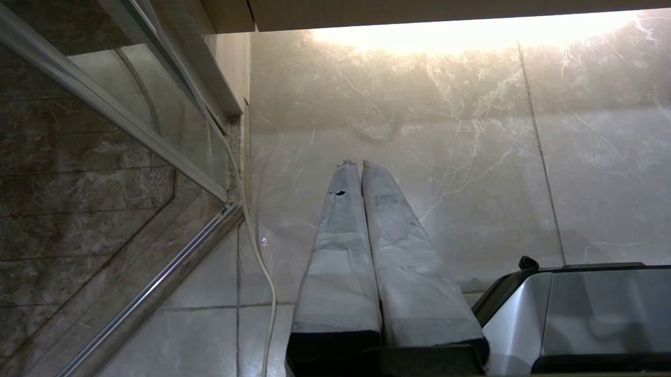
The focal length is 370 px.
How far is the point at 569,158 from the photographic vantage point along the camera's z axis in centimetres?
70.3

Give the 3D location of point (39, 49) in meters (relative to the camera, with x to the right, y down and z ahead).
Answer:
(-0.191, -0.090, 0.233)

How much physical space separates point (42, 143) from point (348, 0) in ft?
2.09

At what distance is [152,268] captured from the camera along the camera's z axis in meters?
0.61

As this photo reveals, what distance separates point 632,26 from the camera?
0.78m

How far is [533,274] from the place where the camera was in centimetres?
40.9

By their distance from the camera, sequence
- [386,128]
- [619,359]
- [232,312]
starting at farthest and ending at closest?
[386,128] → [232,312] → [619,359]

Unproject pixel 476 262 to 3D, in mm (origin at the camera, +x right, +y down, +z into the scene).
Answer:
(248, 132, 652)

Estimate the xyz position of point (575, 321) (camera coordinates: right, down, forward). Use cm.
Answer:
(26.4, 14.7, 40.5)

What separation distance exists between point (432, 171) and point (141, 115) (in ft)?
1.67

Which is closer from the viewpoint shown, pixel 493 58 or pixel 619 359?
pixel 619 359

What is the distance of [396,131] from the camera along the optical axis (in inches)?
28.26

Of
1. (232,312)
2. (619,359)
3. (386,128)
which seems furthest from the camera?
(386,128)

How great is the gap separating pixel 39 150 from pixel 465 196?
0.81 metres

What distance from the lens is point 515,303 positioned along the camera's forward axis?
1.341 feet

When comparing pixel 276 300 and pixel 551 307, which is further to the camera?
pixel 276 300

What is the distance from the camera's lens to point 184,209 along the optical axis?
649 mm

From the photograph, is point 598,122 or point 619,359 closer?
point 619,359

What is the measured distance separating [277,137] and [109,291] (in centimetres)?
40.2

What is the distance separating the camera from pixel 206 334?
61.7 centimetres

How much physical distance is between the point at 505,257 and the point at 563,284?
9.64 inches

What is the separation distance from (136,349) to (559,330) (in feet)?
2.07

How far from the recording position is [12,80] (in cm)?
73.1
